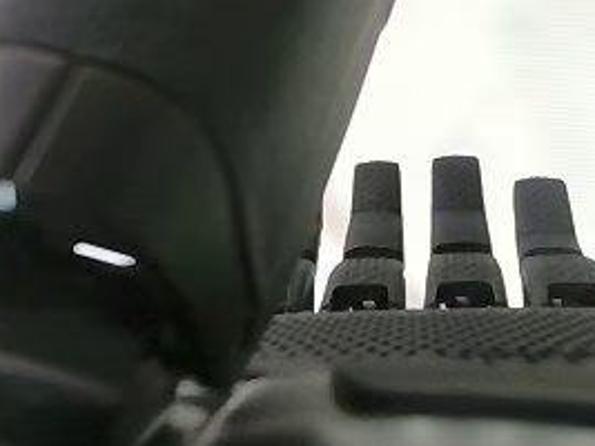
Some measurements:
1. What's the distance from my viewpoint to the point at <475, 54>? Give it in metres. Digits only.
0.307
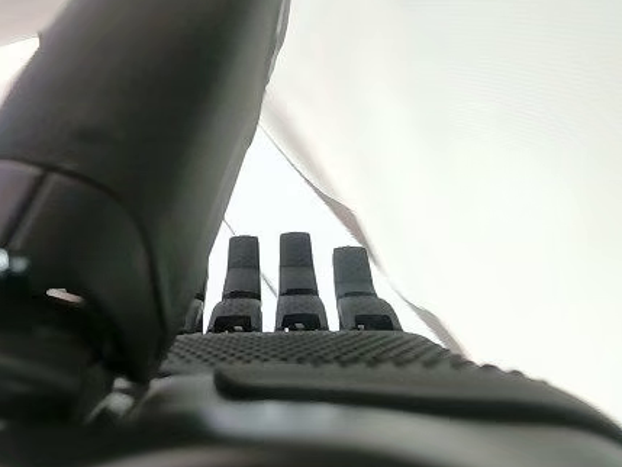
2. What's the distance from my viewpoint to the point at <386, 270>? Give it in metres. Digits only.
0.464
